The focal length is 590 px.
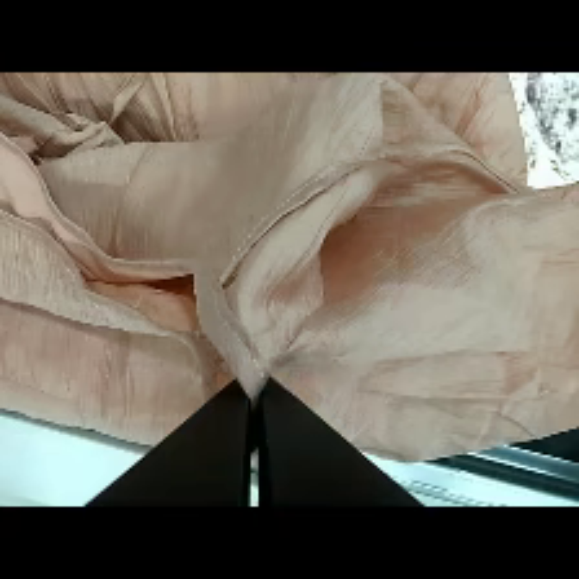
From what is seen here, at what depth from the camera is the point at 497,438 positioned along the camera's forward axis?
37.3 cm

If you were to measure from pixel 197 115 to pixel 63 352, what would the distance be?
180 mm

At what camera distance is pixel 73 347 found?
15.71 inches

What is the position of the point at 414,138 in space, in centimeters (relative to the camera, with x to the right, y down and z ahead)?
(9.3, -10.4, 33.8)

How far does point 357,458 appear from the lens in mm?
153

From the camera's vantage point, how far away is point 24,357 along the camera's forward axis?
0.406 meters

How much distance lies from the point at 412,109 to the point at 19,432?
0.361 m

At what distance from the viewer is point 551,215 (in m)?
0.332

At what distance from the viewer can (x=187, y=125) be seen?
372 millimetres

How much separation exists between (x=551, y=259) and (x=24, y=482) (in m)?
0.403

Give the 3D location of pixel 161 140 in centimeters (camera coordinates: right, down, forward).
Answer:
(-5.7, -11.5, 37.7)

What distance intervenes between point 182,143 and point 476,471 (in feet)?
0.916

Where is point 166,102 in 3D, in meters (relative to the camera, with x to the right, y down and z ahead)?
(-0.053, -0.137, 0.370)

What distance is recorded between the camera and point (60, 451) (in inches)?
17.77

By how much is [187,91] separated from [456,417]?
0.264m

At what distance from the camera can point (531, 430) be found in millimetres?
368

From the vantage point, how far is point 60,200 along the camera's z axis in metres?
0.357

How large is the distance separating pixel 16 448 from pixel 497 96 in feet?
1.356
